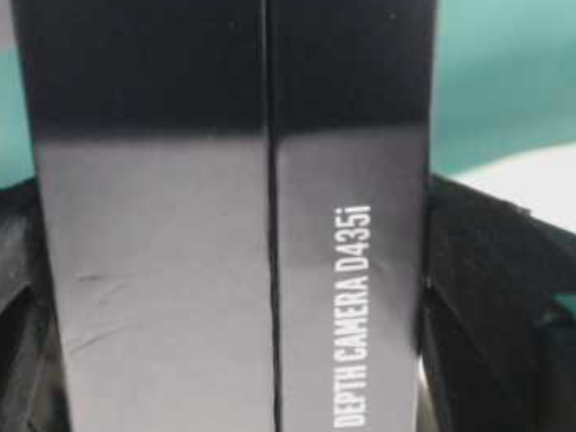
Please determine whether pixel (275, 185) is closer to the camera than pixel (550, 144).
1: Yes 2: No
1
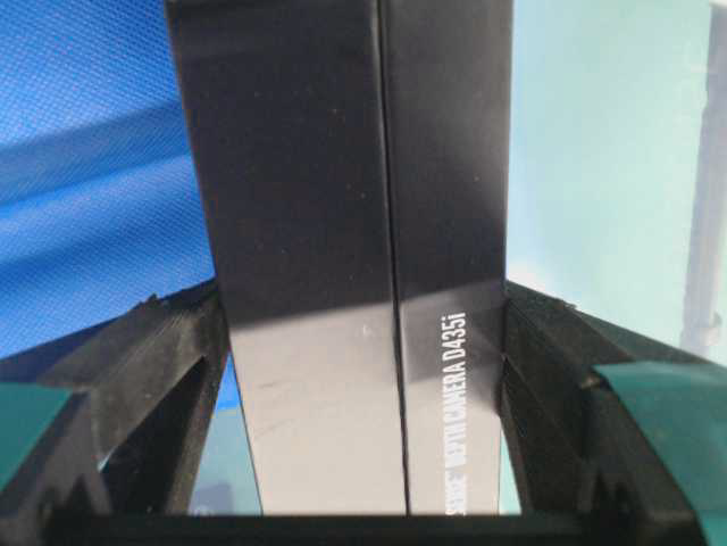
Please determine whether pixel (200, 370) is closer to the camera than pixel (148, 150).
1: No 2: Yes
2
